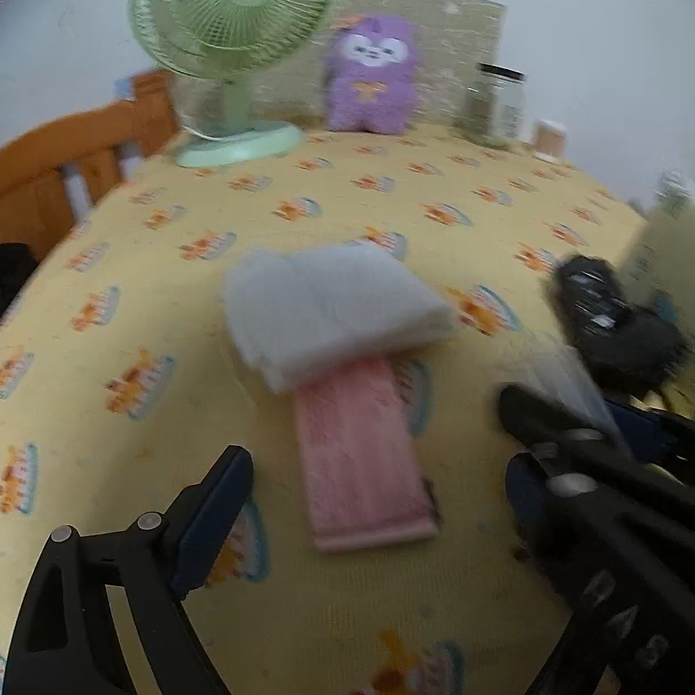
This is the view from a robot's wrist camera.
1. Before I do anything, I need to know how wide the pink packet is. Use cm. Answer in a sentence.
The pink packet is approximately 3.8 cm in width.
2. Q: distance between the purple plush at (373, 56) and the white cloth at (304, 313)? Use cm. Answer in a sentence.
The segment joining the purple plush at (373, 56) and the white cloth at (304, 313) has a length of 47.0 cm.
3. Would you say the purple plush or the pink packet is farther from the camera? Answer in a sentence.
Of the purple plush and the pink packet, the more distant from the viewpoint is the purple plush.
